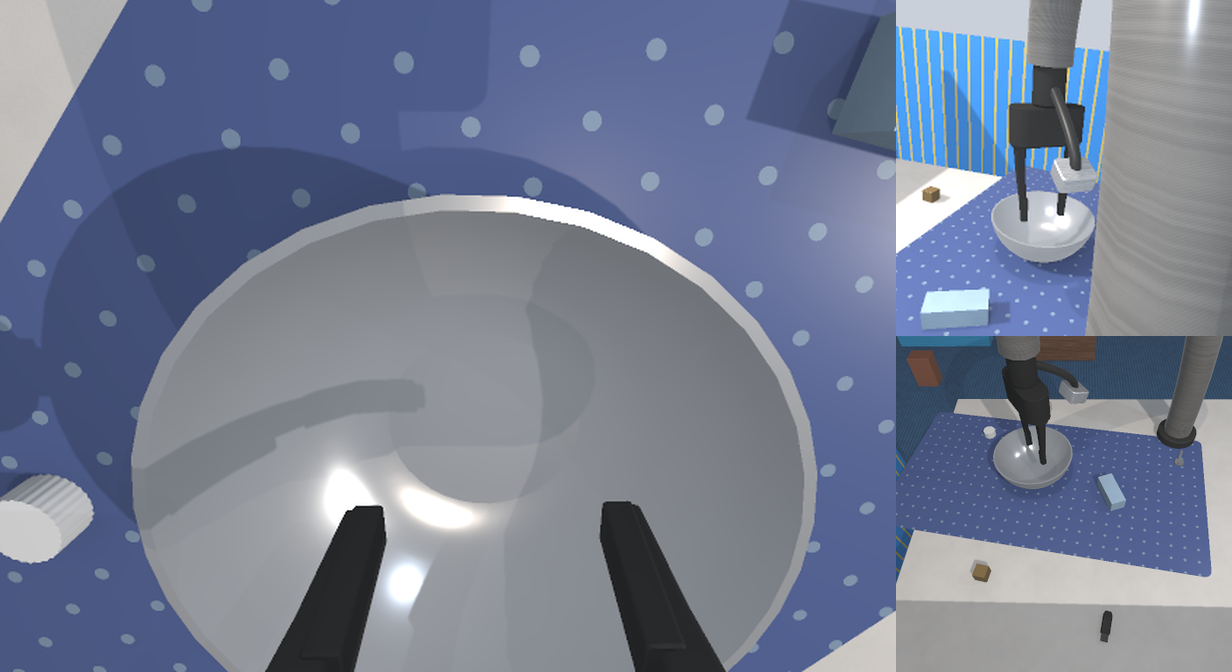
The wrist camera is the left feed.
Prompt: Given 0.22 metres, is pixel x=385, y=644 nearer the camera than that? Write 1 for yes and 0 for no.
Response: 1

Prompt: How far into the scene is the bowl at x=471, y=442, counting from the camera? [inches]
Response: Its depth is about 7.3 inches.

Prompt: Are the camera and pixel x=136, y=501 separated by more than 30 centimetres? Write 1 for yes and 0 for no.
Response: 0

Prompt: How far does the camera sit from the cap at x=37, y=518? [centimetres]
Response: 19.9 centimetres or so.

